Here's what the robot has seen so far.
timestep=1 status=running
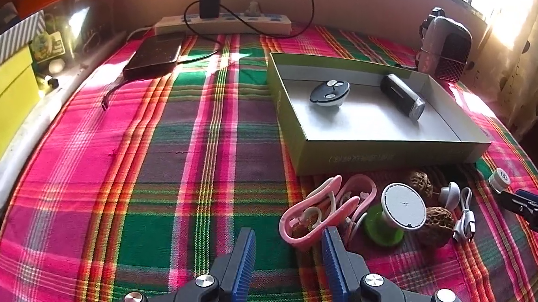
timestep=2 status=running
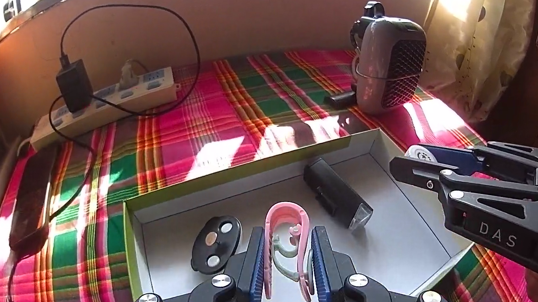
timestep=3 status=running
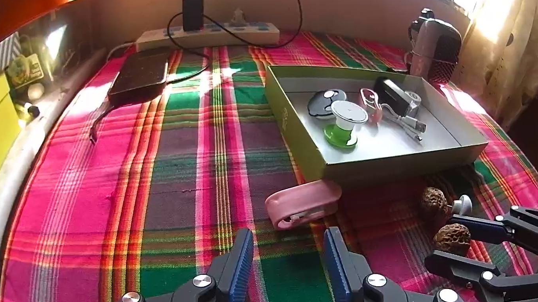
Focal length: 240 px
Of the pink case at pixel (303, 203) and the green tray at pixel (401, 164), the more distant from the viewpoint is the green tray.
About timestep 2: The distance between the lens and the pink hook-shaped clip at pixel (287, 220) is 0.12 meters.
